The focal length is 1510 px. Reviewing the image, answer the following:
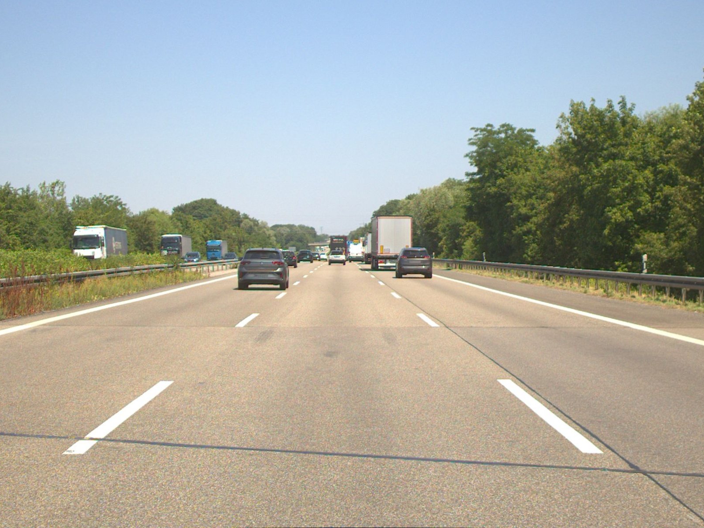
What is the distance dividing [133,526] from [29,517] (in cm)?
61

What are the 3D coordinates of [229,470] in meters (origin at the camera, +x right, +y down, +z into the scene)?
(-0.81, 1.36, 10.03)

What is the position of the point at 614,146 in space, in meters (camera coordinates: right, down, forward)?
(13.12, -5.83, 75.40)

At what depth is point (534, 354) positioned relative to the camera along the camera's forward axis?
20306mm

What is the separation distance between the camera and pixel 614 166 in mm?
73586

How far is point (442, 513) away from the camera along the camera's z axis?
27.3 ft

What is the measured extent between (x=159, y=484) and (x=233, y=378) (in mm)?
7462

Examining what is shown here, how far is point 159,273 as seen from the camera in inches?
2247

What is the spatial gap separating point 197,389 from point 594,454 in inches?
224

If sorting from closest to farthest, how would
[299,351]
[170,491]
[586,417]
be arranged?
[170,491] < [586,417] < [299,351]

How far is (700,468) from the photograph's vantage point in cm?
1019

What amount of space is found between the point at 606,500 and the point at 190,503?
2447 millimetres

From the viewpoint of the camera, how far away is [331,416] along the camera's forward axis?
42.8 feet

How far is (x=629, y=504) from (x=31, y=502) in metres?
3.46

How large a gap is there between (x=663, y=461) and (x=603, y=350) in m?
11.1

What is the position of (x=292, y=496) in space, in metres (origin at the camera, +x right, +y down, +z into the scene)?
(-0.36, 1.39, 9.09)

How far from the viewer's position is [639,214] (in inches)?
2849

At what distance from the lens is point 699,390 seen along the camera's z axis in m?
15.5

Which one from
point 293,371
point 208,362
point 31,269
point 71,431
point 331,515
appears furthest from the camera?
point 31,269

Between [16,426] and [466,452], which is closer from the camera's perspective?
[466,452]

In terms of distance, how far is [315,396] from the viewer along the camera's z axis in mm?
14838

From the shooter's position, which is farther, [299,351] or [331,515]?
[299,351]

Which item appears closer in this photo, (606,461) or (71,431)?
(606,461)
